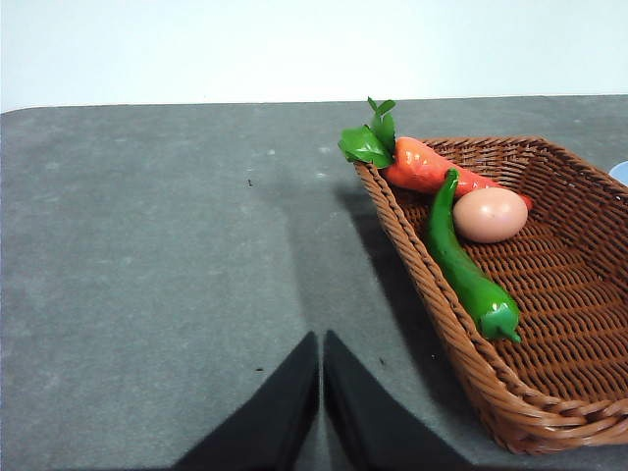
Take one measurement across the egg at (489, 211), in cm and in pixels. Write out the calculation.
Real size: about 4.2 cm
Edges: (486, 189), (494, 241)
Apparent size = sqrt((494 - 486)^2 + (241 - 189)^2) = 53 px
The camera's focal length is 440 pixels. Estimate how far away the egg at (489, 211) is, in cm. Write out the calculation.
Depth = focal length * real size / apparent size = 440 * 4.2 / 53 = 34.9 cm
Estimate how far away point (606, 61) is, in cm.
79.6
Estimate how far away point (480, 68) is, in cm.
76.6
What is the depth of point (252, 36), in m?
0.678
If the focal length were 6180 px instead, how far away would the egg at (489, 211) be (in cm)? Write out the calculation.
Depth = focal length * real size / apparent size = 6180 * 4.2 / 53 = 489.7 cm
